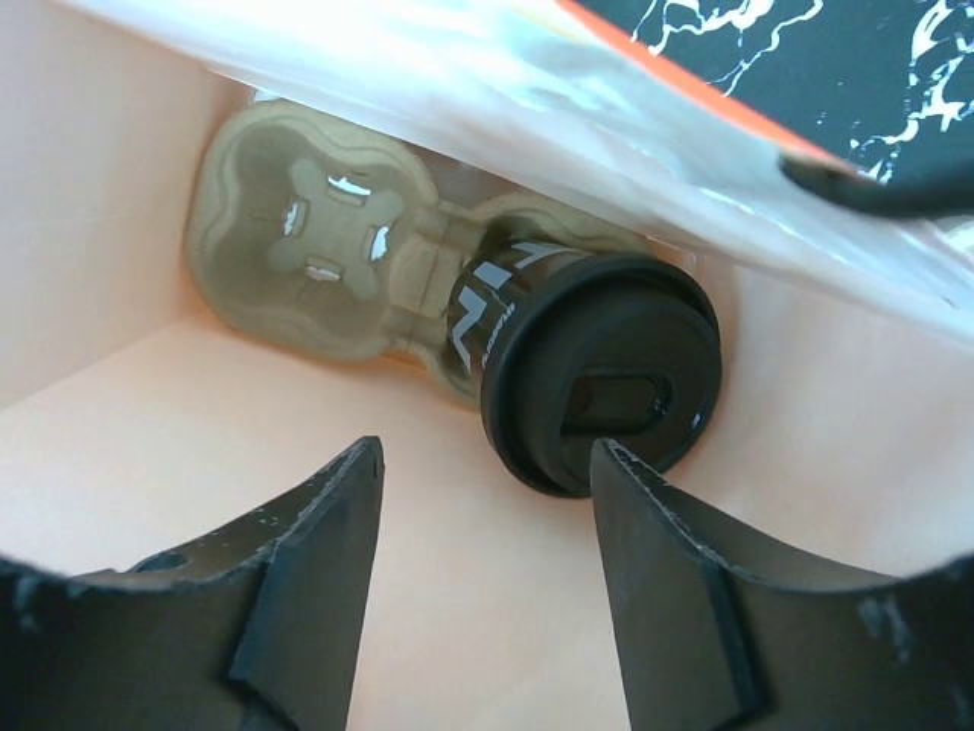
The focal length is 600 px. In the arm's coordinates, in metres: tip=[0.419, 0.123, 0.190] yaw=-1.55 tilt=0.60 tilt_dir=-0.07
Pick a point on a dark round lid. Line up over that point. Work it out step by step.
Dark round lid: at (611, 354)
Going straight down, the gripper lands at: (479, 396)
Error right in the picture ≈ 0.041 m
Error up in the picture ≈ 0.013 m
Picture right, in the arm's axes = (cos(yaw), sin(yaw)) = (cos(-1.55), sin(-1.55)) = (0.021, -1.000)
Picture up, in the arm's axes = (-sin(yaw), cos(yaw)) = (1.000, 0.021)
Move = error right · picture right + error up · picture up = 0.041 · (0.021, -1.000) + 0.013 · (1.000, 0.021) = (0.014, -0.041) m
Target = tip + move = (0.419, 0.123) + (0.014, -0.041) = (0.433, 0.082) m
Distance to move = √(0.014² + (-0.041)²) = 0.043 m
Lined up already (within 0.02 m)? 0.043 ≥ 0.02, so no
